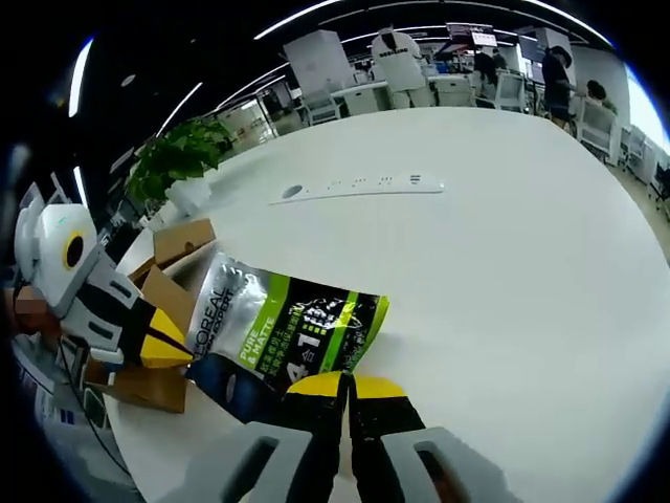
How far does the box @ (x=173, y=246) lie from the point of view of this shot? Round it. The box @ (x=173, y=246) sits about 22 centimeters away.
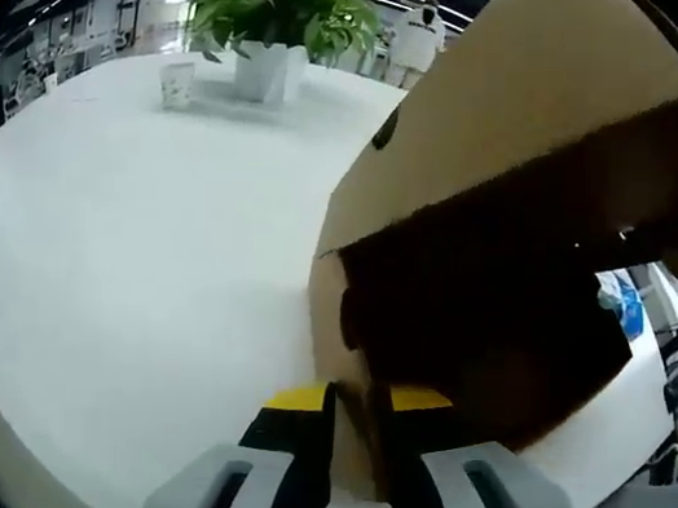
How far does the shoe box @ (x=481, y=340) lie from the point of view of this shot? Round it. The shoe box @ (x=481, y=340) sits about 19 centimeters away.
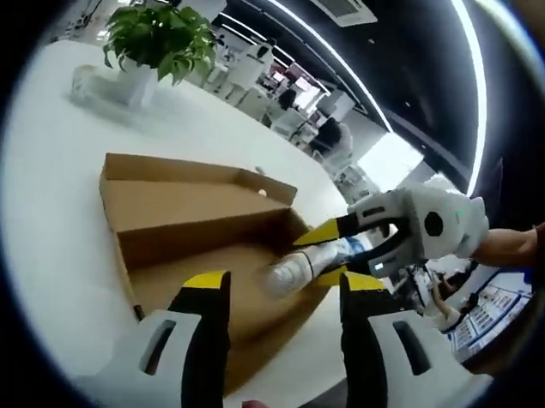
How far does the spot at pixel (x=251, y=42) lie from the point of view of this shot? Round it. The spot at pixel (x=251, y=42) sits about 417 centimeters away.
